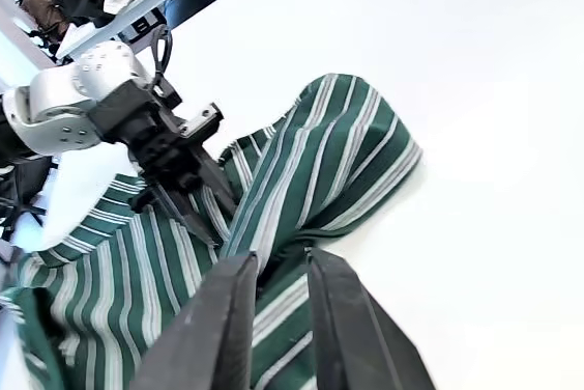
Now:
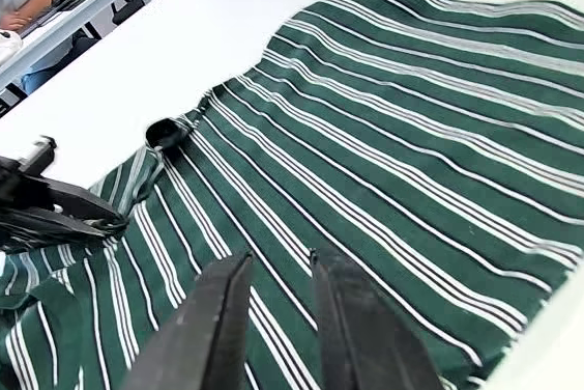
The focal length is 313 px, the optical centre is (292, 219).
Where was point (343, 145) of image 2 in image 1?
moved
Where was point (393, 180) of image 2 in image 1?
moved
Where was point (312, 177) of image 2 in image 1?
moved
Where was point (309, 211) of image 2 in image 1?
moved
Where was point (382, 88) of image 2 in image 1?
moved
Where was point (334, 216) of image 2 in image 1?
moved
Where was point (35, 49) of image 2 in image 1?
out of view
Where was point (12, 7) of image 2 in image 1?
out of view
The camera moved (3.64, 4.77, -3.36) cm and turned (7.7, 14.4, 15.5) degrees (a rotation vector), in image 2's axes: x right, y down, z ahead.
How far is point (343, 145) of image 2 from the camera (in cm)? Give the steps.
Match in image 1: it moved, so can't triangulate
Estimated depth: about 23.0 cm
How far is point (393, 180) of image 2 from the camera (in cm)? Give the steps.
Match in image 1: it moved, so can't triangulate
Estimated depth: about 19.5 cm
